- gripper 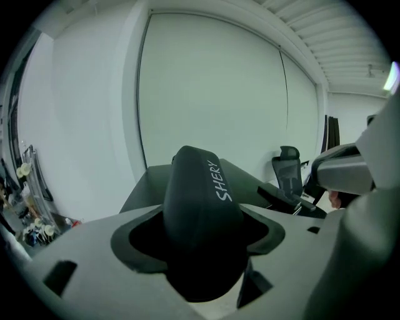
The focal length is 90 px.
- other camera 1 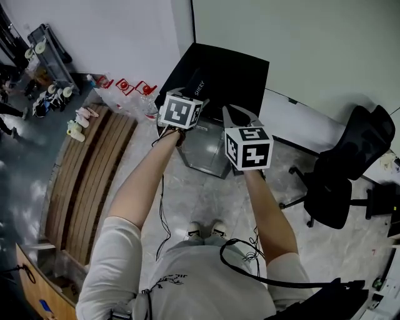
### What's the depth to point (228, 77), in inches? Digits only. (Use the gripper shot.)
28

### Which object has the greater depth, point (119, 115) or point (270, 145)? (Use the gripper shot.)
point (270, 145)

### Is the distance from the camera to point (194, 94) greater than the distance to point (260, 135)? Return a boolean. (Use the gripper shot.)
False

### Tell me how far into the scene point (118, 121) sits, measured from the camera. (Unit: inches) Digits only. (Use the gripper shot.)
17

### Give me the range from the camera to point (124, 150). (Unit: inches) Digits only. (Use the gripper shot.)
19

